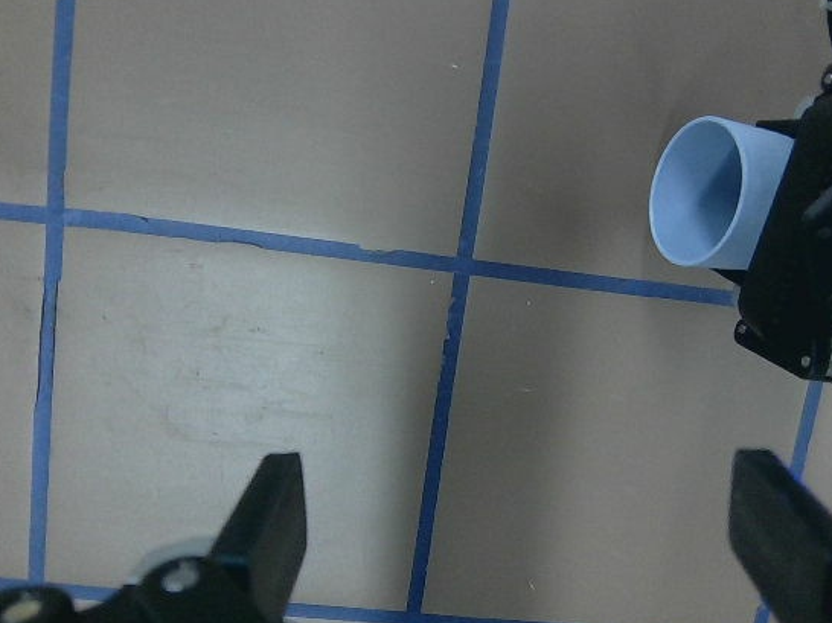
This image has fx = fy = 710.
Q: Sideways adjustment for the cup at <721, 166> in m? Tell me briefly.
A: From here, 0.116 m right.
Q: Along the approach direction, how far is the cup at <721, 166> past the fingertips in m? Tell me briefly.
A: 0.229 m more.
Q: vertical gripper-frame offset to the cup at <721, 166> in m? Tell me briefly.
A: Roughly 0.060 m up.
